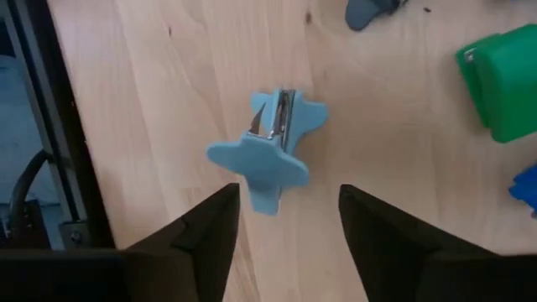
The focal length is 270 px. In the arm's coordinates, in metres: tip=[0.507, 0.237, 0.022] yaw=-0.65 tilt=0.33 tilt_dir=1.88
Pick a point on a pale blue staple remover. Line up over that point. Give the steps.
Pale blue staple remover: pixel (268, 155)
Where the gripper would land: (304, 179)
Gap right in the image ~ -0.005 m
Gap up in the image ~ 0.020 m
Image right, in the arm's axes = (cos(yaw), sin(yaw)) = (cos(-0.65), sin(-0.65)) = (0.796, -0.605)
Image up, in the arm's axes = (-sin(yaw), cos(yaw)) = (0.605, 0.796)
Move = gap right * image right + gap up * image up = -0.005 * (0.796, -0.605) + 0.020 * (0.605, 0.796) = (0.008, 0.019) m
New position = tip + move = (0.507, 0.237) + (0.008, 0.019) = (0.515, 0.256) m
Distance to move = sqrt(0.008**2 + 0.019**2) = 0.021 m
Lined up to begin with (within 0.02 m)? 0.021 >= 0.02, so no
